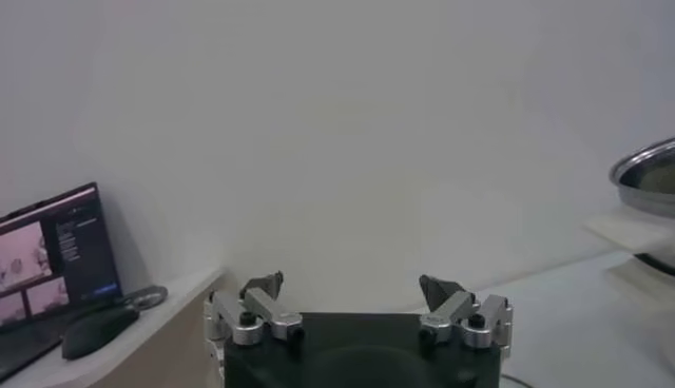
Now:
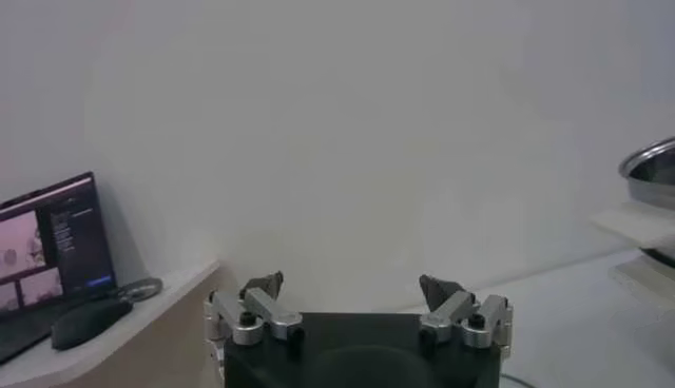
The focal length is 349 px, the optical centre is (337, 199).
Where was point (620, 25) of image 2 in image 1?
[611, 30]
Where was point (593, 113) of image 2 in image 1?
[586, 116]
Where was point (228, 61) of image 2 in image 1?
[227, 71]
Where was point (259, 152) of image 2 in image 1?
[260, 159]
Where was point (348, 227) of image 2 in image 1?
[348, 231]
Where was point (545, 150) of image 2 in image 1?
[540, 153]
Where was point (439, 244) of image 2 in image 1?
[438, 246]
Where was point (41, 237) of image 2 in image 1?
[46, 247]
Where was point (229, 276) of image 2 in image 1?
[232, 281]
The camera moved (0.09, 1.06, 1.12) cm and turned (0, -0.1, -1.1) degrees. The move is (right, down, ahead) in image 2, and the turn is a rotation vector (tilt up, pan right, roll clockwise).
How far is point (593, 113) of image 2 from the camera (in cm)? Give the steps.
Same point in image 1: (586, 116)
Lens distortion: small
With the camera's turn undone = (586, 116) rotated by (0, 0.1, 1.1) degrees = (588, 121)
Parallax in y = 121 - 113 = 8 px, too small to triangulate
Estimated depth ~ 56.6 cm
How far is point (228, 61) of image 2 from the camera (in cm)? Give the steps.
Same point in image 1: (227, 71)
Lens distortion: small
With the camera's turn undone = (227, 71) rotated by (0, 0.1, 1.1) degrees = (230, 69)
Parallax in y = 69 - 61 = 8 px, too small to triangulate
Estimated depth ~ 62.8 cm
